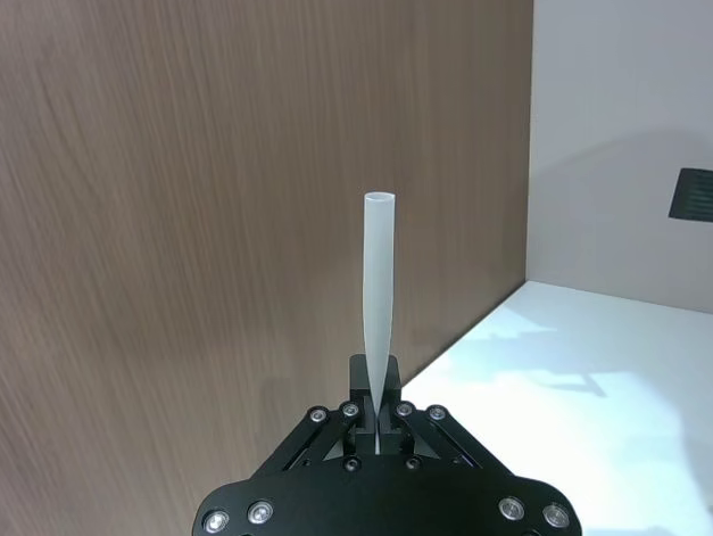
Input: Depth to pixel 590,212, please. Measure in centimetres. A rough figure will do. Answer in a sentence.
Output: The camera is 70 cm from pixel 590,212.
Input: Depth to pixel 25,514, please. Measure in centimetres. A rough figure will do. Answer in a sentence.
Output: The camera is 27 cm from pixel 25,514.
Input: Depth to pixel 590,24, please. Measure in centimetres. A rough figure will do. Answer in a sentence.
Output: The camera is 61 cm from pixel 590,24.
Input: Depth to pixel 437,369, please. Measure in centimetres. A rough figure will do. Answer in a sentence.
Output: The camera is 59 cm from pixel 437,369.
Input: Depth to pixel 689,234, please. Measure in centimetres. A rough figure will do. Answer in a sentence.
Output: The camera is 63 cm from pixel 689,234.
